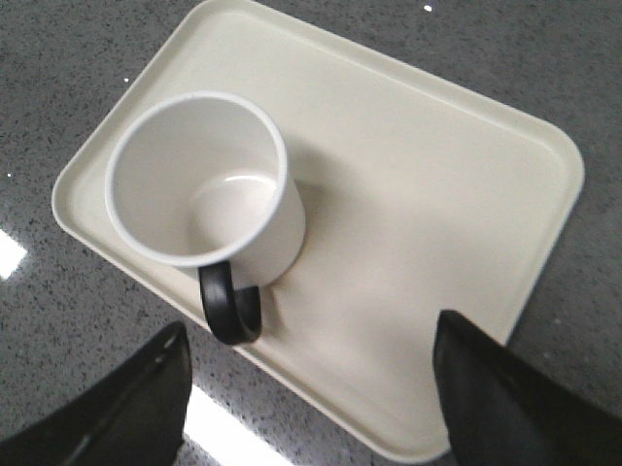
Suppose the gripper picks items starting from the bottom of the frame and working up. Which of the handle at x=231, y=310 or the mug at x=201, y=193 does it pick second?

the mug

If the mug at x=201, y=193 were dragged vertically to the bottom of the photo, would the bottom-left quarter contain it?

yes

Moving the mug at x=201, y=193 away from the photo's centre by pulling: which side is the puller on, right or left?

left

